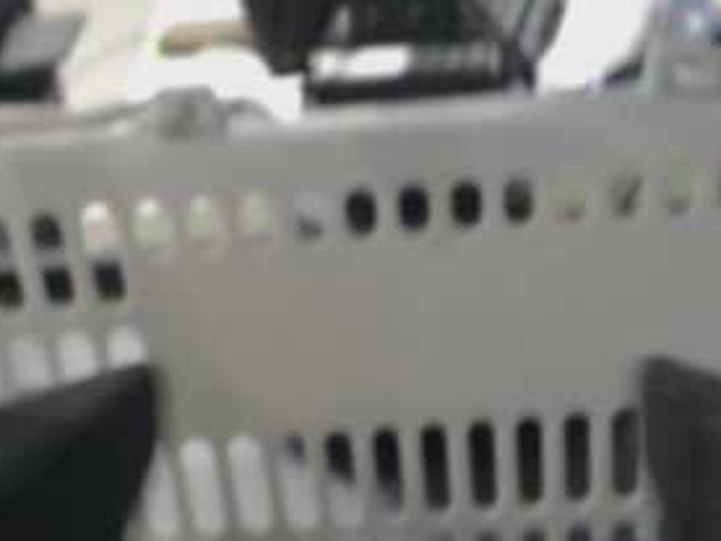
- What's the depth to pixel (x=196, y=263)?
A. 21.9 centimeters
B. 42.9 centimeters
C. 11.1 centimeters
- B
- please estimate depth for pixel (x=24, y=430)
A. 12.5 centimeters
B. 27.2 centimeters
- A
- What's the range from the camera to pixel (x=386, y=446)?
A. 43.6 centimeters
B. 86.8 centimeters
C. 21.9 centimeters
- A
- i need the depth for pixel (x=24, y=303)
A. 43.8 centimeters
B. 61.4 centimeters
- A
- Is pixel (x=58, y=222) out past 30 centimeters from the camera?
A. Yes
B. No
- A
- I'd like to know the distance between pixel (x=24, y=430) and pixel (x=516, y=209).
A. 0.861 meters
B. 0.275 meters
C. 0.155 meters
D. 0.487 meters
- B
